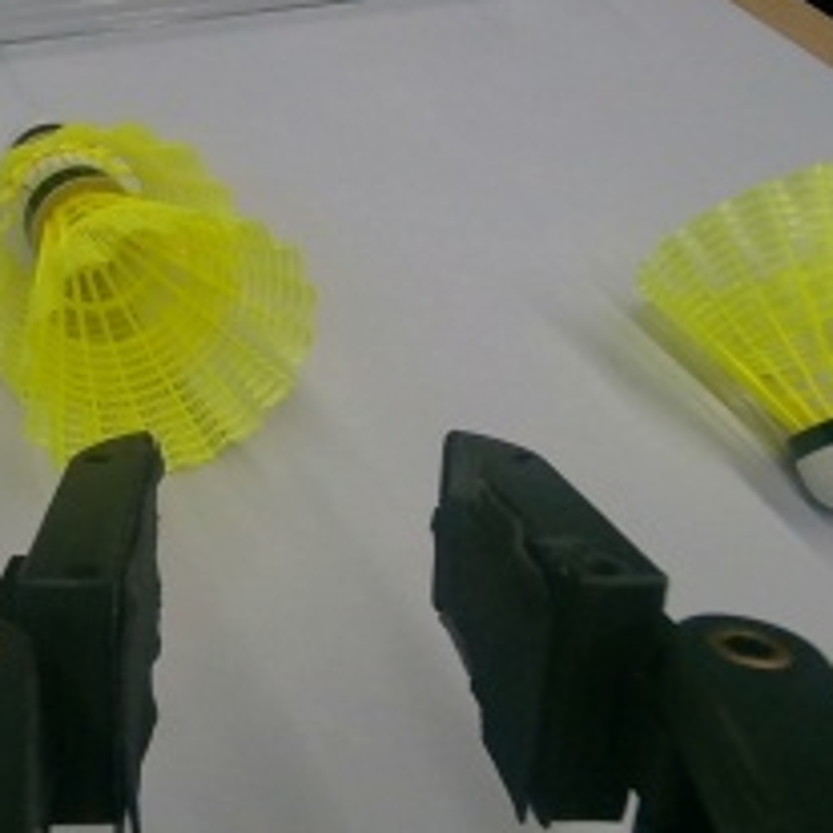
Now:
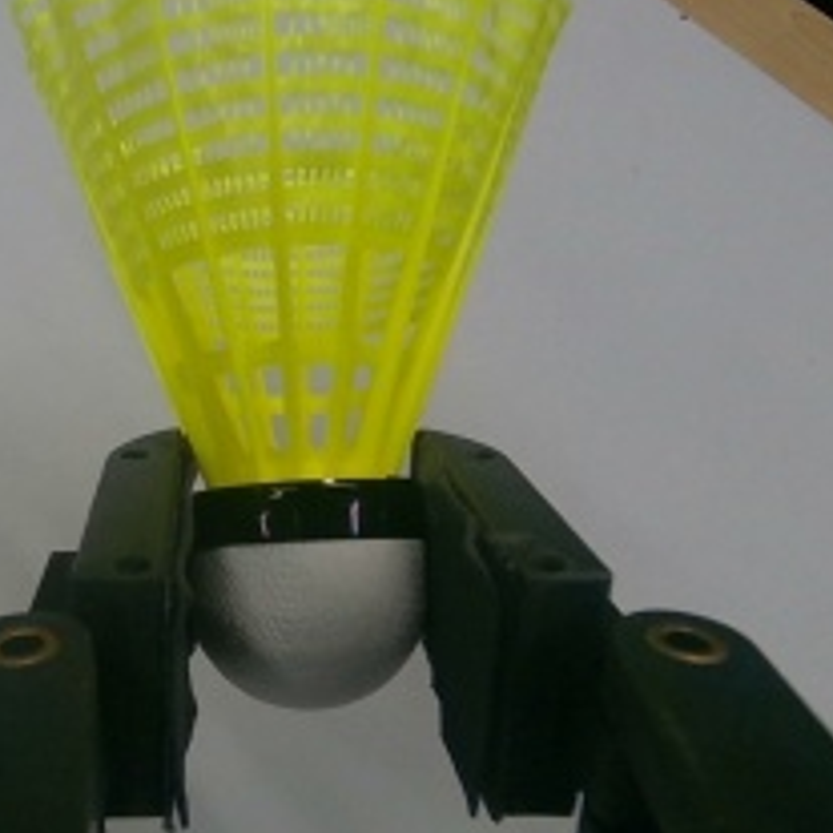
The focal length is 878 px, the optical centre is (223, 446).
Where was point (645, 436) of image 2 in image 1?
out of view
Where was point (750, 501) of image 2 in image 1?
out of view
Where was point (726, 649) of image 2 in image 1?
on the gripper
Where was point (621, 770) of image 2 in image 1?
on the gripper
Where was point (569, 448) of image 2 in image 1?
out of view
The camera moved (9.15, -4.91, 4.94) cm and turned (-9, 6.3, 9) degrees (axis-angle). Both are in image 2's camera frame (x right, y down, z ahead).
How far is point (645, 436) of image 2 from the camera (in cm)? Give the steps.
Same point in image 1: out of view, so can't triangulate
Estimated depth ≈ 20.4 cm
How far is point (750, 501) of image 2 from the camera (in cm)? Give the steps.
Same point in image 1: out of view, so can't triangulate
Estimated depth ≈ 20.0 cm
